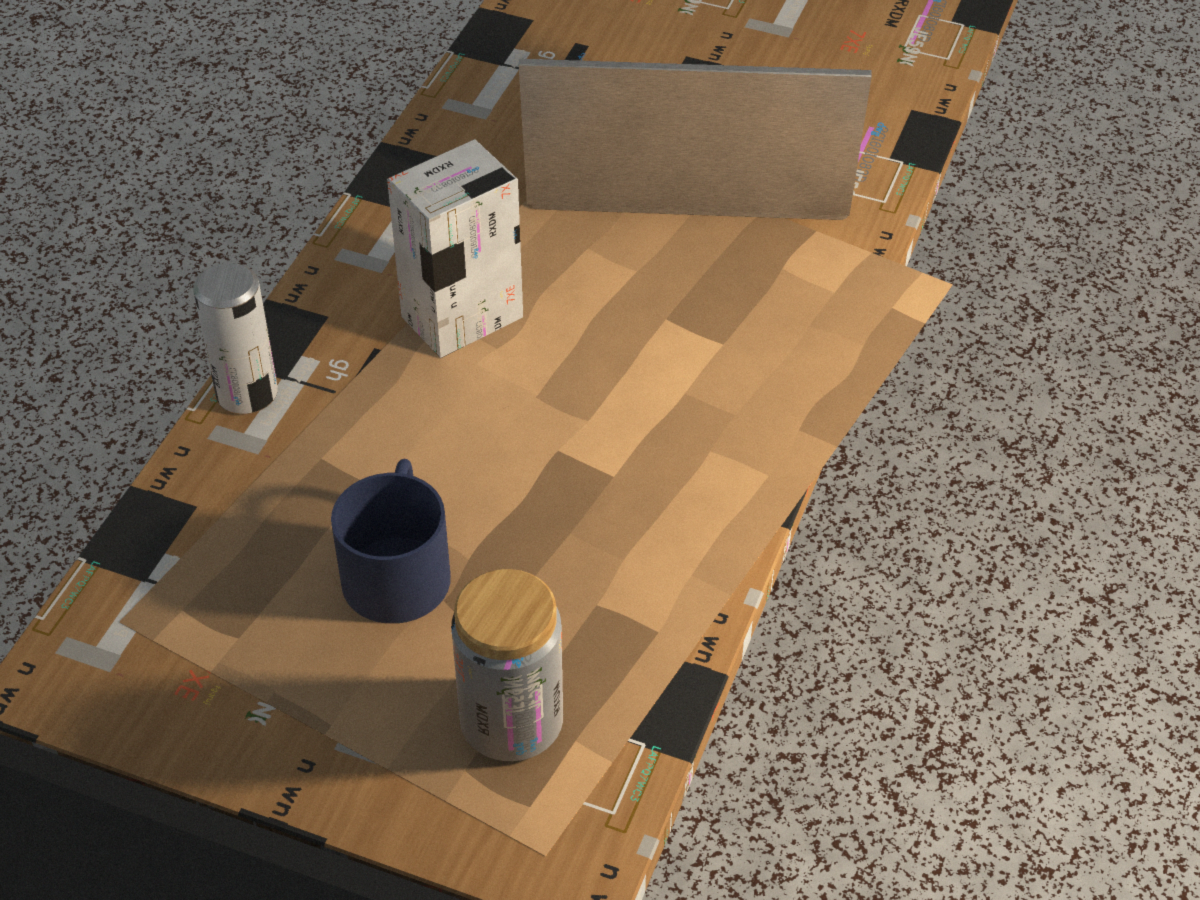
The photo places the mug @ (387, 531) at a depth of 1.56 m.
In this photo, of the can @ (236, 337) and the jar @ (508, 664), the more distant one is the can.
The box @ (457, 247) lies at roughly 1.63 m from the camera.
